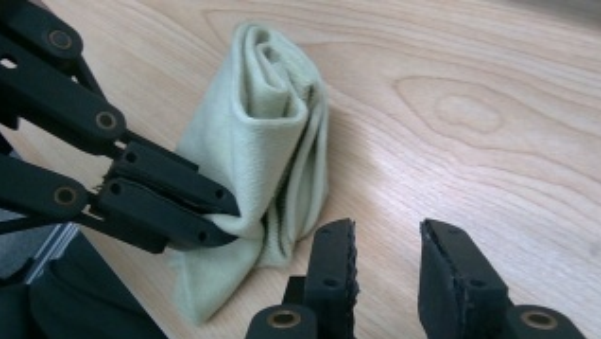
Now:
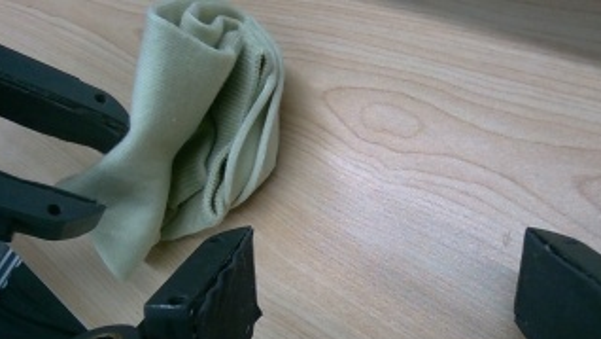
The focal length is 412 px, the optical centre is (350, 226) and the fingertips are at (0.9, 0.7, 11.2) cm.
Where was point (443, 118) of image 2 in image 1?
[527, 114]
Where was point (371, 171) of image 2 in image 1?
[444, 166]
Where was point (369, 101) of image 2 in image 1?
[445, 92]
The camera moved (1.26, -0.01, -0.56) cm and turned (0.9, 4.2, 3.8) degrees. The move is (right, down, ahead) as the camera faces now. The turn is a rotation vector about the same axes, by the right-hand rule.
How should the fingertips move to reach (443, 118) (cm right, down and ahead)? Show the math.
Match in image 1: (527, 114)
Lens distortion: small
With the camera's turn undone = (527, 114) rotated by (-0.9, -4.2, -3.8) degrees = (484, 114)
Shift in x = 484 − 443 = 41 px
Pixels from centre = 484 − 350 = 134 px
Depth = (focal length × move right − pixels from centre × move ahead) ÷ shift = (412 × 1.26 − 134 × (-0.56)) ÷ 41 = (519.12 − (-75.04)) ÷ 41 = 594.16 ÷ 41 = 14.5 cm
Right of the camera = (x − centre x) × depth ÷ focal length = (443 − 350) × 14.5 ÷ 412 = 3.3 cm
Down from the camera = (y − centre y) × depth ÷ focal length = (118 − 226) × 14.5 ÷ 412 = -3.8 cm
Offset = (right, down, depth) − fingertips = (3.3, -3.8, 14.5) − (0.9, 0.7, 11.2) = (2.4, -4.5, 3.3) cm
Between the fingers? no
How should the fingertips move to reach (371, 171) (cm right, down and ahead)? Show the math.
Match in image 1: (444, 166)
Lens distortion: small
With the camera's turn undone = (444, 166) rotated by (-0.9, -4.2, -3.8) degrees = (409, 168)
Shift in x = 409 − 371 = 38 px
Pixels from centre = 409 − 350 = 59 px
Depth = (focal length × move right − pixels from centre × move ahead) ÷ shift = (412 × 1.26 − 59 × (-0.56)) ÷ 38 = (519.12 − (-33.04)) ÷ 38 = 552.16 ÷ 38 = 14.5 cm
Right of the camera = (x − centre x) × depth ÷ focal length = (371 − 350) × 14.5 ÷ 412 = 0.7 cm
Down from the camera = (y − centre y) × depth ÷ focal length = (171 − 226) × 14.5 ÷ 412 = -1.9 cm
Offset = (right, down, depth) − fingertips = (0.7, -1.9, 14.5) − (0.9, 0.7, 11.2) = (-0.2, -2.6, 3.3) cm
Between the fingers? no
